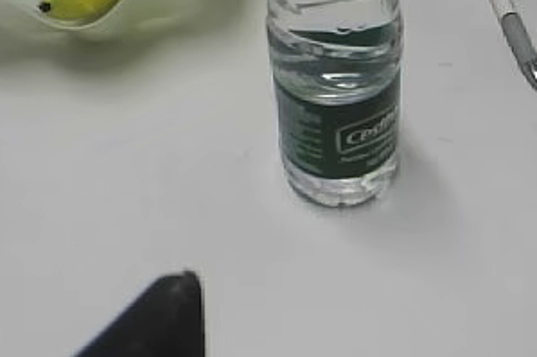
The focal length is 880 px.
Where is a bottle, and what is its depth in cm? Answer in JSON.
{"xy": [334, 2], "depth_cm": 34.4}
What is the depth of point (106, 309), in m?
0.396
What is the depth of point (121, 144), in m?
0.462
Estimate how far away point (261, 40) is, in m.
0.515
